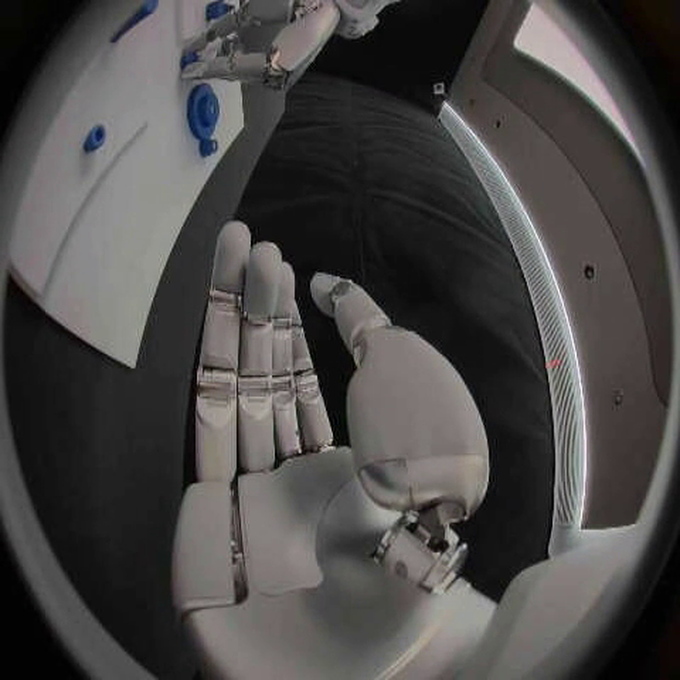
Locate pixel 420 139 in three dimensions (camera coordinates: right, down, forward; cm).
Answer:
(71.3, -135.9, 119.7)

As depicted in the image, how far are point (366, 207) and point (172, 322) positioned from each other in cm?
85.4

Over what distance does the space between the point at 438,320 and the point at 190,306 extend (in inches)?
31.01

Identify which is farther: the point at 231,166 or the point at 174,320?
the point at 231,166

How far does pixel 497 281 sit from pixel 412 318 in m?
0.713

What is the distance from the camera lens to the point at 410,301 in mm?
712

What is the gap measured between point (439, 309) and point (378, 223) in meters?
0.406

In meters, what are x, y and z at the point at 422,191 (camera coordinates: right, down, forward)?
(0.520, -0.707, 0.951)

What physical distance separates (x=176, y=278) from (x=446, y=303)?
2.880 feet

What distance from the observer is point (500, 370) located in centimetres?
68.5

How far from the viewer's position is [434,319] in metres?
0.708

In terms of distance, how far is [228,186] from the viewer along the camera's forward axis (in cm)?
28.5

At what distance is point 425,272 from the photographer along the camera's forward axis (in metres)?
0.767

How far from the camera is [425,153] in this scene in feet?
3.703

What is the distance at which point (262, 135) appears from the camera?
1.205ft

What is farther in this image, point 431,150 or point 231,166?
point 431,150

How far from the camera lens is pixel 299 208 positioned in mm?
745

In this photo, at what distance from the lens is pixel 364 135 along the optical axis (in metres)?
1.026

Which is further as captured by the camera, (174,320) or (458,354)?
(458,354)

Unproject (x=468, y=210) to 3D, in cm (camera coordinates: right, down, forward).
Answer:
(90.6, -71.0, 101.8)

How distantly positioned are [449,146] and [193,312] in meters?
2.279

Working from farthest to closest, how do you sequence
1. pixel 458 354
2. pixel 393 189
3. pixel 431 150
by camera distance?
pixel 431 150 > pixel 393 189 > pixel 458 354

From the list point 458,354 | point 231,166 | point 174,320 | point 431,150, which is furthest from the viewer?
point 431,150
